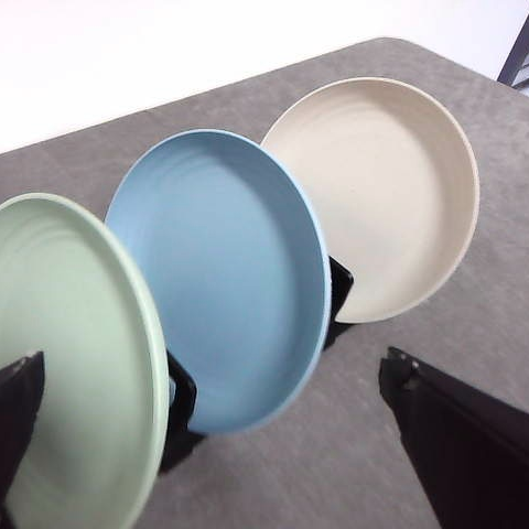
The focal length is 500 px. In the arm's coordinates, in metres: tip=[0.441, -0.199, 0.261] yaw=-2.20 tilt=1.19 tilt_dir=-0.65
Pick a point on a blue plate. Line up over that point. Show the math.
Blue plate: at (215, 223)
Spot straight below the gripper: below the image
Gap right in the image ~ 0.007 m
Gap up in the image ~ 0.206 m
Image right, in the arm's axes = (cos(yaw), sin(yaw)) = (cos(-2.20), sin(-2.20)) = (-0.589, -0.808)
Image up, in the arm's axes = (-sin(yaw), cos(yaw)) = (0.808, -0.589)
Move = gap right * image right + gap up * image up = 0.007 * (-0.589, -0.808) + 0.206 * (0.808, -0.589) = (0.162, -0.127) m
Target = tip + move = (0.441, -0.199) + (0.162, -0.127) = (0.603, -0.326) m
Distance to move = sqrt(0.162**2 + (-0.127)**2) = 0.206 m
Lined up to begin with (within 0.02 m)? 0.206 >= 0.02, so no
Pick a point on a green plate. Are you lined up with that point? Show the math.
Green plate: at (46, 281)
Spot straight below the gripper: below the image
Gap right in the image ~ -0.090 m
Gap up in the image ~ 0.125 m
Image right, in the arm's axes = (cos(yaw), sin(yaw)) = (cos(-2.20), sin(-2.20)) = (-0.589, -0.808)
Image up, in the arm's axes = (-sin(yaw), cos(yaw)) = (0.808, -0.589)
Move = gap right * image right + gap up * image up = -0.090 * (-0.589, -0.808) + 0.125 * (0.808, -0.589) = (0.154, -0.001) m
Target = tip + move = (0.441, -0.199) + (0.154, -0.001) = (0.595, -0.200) m
Distance to move = sqrt(0.154**2 + (-0.001)**2) = 0.154 m
Lined up (within 0.02 m)? 0.154 >= 0.02, so no
